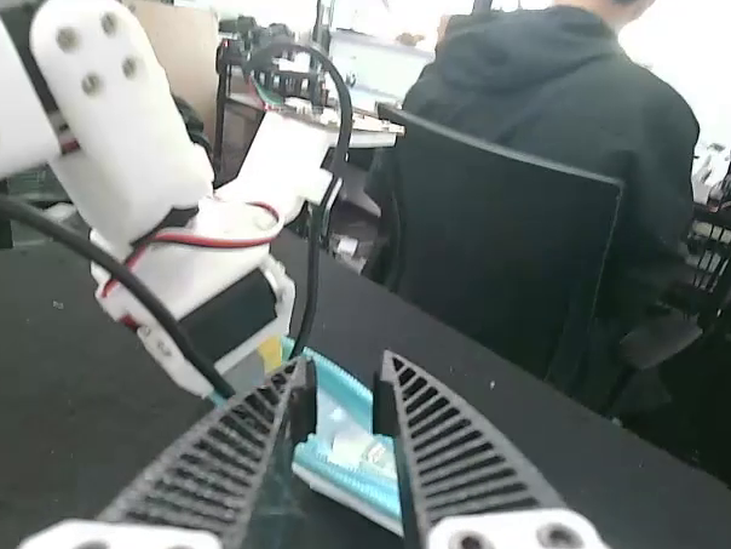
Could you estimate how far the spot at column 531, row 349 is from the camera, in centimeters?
About 77.0 centimeters.
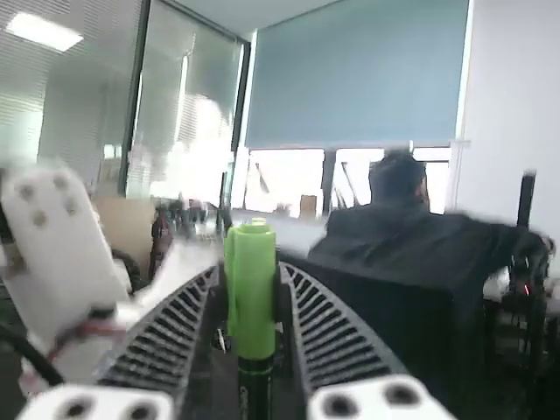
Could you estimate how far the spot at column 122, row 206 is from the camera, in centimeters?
About 247.2 centimeters.
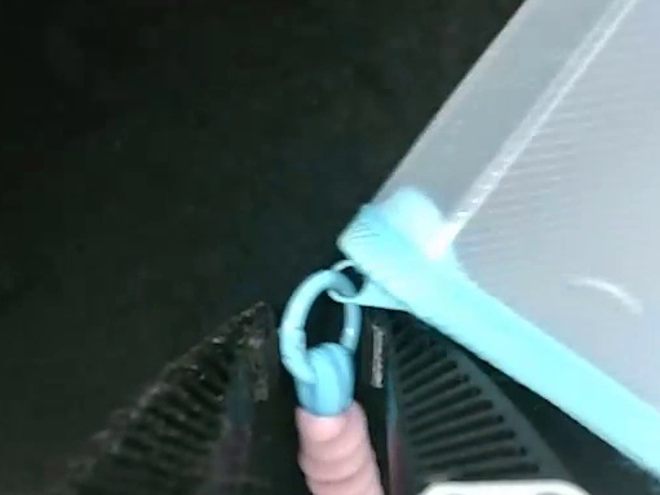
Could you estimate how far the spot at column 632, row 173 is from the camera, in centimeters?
About 12.9 centimeters.
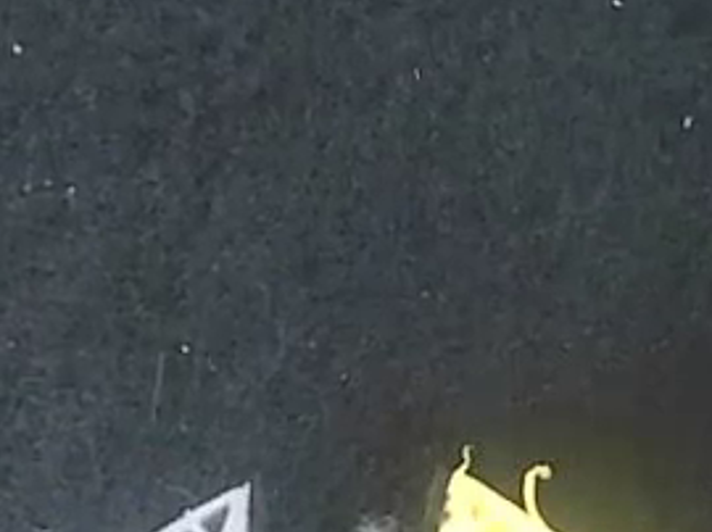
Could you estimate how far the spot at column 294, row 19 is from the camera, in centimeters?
About 15.4 centimeters.
